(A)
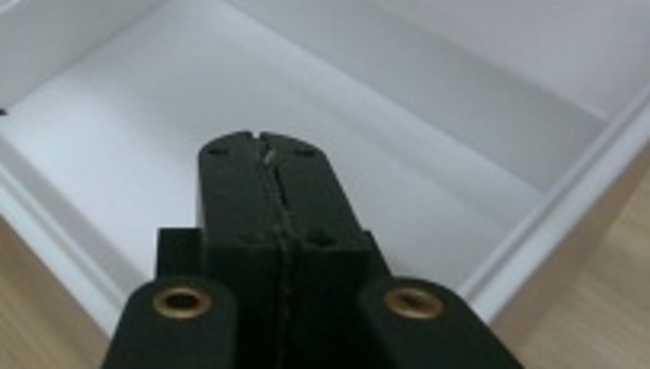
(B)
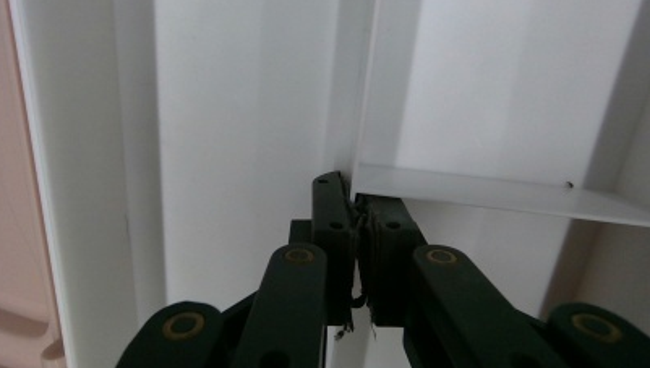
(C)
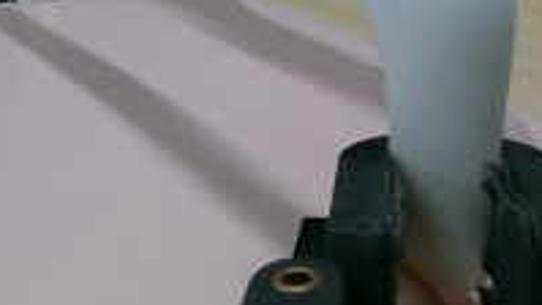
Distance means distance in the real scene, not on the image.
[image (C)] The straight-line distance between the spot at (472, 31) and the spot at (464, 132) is 1.6 centimetres.
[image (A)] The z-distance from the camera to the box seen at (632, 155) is 11.5 centimetres.
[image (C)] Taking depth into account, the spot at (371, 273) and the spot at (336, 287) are 0.8 centimetres apart.
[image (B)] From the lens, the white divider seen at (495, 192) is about 12.1 centimetres away.
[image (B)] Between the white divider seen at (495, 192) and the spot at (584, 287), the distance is 8.3 centimetres.
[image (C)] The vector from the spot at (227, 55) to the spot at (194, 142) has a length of 5.0 centimetres.
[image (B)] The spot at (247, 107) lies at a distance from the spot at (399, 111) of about 6.5 centimetres.
